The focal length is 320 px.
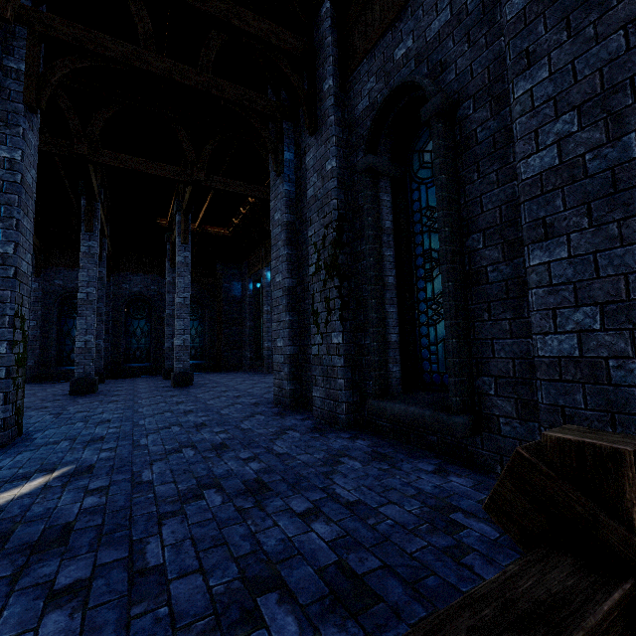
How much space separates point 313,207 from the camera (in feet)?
19.5

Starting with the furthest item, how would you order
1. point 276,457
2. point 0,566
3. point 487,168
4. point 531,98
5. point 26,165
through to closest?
point 26,165
point 276,457
point 487,168
point 531,98
point 0,566

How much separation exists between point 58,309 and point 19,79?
15087mm

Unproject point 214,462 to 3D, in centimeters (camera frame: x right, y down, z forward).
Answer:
(-121, 168, 370)

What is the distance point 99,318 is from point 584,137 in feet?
55.0

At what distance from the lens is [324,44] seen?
5.71 metres

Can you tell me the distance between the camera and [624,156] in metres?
2.14

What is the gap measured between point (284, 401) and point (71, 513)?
449cm

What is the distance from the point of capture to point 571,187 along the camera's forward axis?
7.88 ft

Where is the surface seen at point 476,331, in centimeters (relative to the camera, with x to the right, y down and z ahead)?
(167, 14, 336)

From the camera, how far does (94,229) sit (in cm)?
1111

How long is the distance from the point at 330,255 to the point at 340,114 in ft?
8.20

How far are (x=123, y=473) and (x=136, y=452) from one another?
0.76 m

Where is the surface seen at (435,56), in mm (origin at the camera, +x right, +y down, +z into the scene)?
(1443, -3209, 3896)

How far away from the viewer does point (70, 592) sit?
1736 mm

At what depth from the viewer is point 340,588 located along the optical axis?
1706 millimetres

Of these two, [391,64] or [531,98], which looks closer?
[531,98]

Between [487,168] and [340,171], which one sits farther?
[340,171]

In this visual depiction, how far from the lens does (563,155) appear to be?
245 centimetres

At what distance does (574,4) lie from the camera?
7.90ft

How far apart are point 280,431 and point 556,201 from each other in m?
4.41

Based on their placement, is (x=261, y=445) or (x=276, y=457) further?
(x=261, y=445)

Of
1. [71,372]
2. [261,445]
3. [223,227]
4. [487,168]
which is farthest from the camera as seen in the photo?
[223,227]
